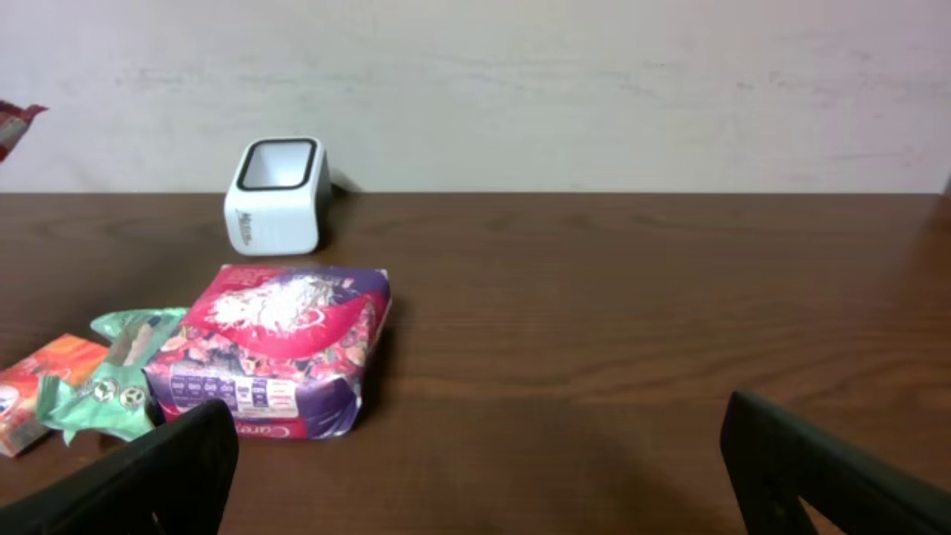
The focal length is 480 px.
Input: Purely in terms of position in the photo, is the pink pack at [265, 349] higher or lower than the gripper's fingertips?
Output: The pink pack at [265, 349] is higher in the photo.
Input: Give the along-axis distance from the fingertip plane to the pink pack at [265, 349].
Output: Approximately 15.9 centimeters.
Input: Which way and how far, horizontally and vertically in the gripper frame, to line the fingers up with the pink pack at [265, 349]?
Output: It's 12.0 centimeters to the left and 8.8 centimeters down.
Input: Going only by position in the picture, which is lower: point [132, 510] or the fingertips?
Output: Point [132, 510] is lower in the picture.
